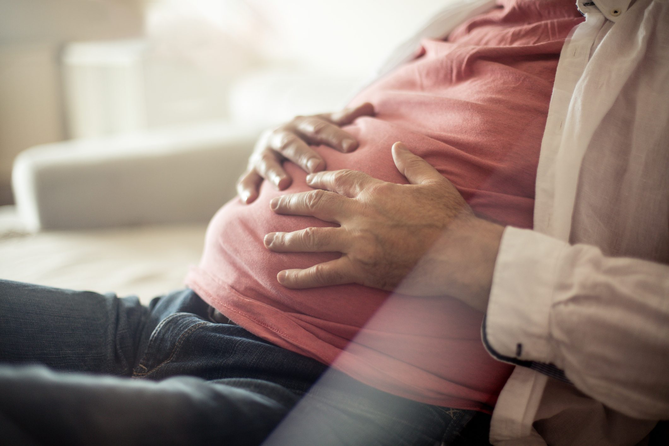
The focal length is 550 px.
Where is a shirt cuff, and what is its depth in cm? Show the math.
Pixel: (522, 297)
Edge pixels: (513, 363), (532, 231)
Size in pixels = √((532 − 513)² + (363 − 231)²) = 133 px
True size ≈ 11.8 cm
Distance = focal length × true size / size in pixels = 550 × 11.8 / 133 = 48.8 cm
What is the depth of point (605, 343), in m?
0.461
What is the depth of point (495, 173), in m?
0.554
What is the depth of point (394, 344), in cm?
52.4
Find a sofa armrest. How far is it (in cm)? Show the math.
Pixel: (130, 178)
Edge pixels: (16, 194), (247, 158)
Size in pixels = √((247 − 16)² + (194 − 158)²) = 234 px
True size ≈ 42.9 cm
Distance = focal length × true size / size in pixels = 550 × 42.9 / 234 = 100.8 cm
